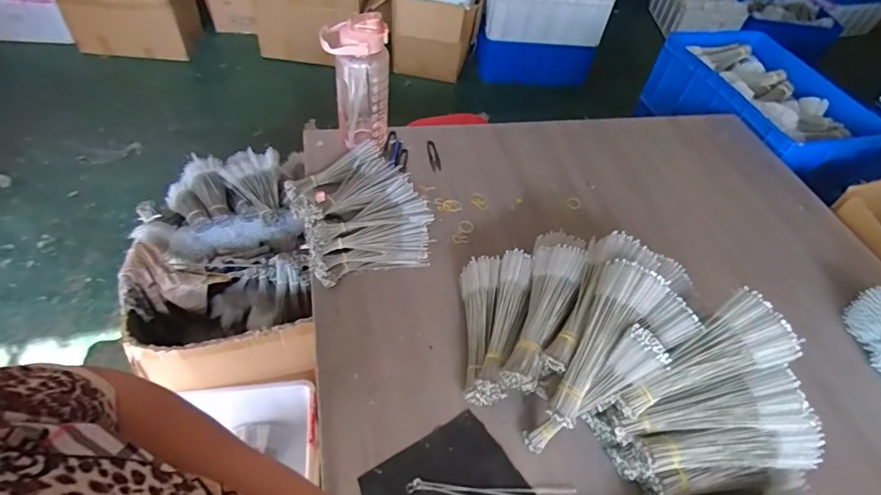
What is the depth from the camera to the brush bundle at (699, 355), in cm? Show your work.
Opposite edges: (630, 419), (766, 300)
Actual size across the line of sight ≈ 24.1 cm
Apparent size = √((766 − 630)² + (419 − 300)²) = 181 px
Focal length ≈ 490 px
Distance = focal length × actual size ÷ apparent size = 490 × 24.1 ÷ 181 = 65.2 cm
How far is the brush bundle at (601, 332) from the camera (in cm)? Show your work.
Opposite edges: (656, 273), (552, 415)
Actual size across the line of sight ≈ 24.4 cm
Apparent size = √((656 − 552)² + (415 − 273)²) = 176 px
Distance = focal length × actual size ÷ apparent size = 490 × 24.4 ÷ 176 = 67.9 cm
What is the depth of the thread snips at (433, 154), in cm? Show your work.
Opposite edges: (429, 140), (437, 171)
Actual size across the line of sight ≈ 7.6 cm
Apparent size = √((437 − 429)² + (171 − 140)²) = 32 px
Distance = focal length × actual size ÷ apparent size = 490 × 7.6 ÷ 32 = 116.4 cm
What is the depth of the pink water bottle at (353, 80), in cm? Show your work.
Opposite edges: (350, 17), (355, 146)
Actual size across the line of sight ≈ 27.3 cm
Apparent size = √((355 − 350)² + (146 − 17)²) = 129 px
Distance = focal length × actual size ÷ apparent size = 490 × 27.3 ÷ 129 = 103.7 cm
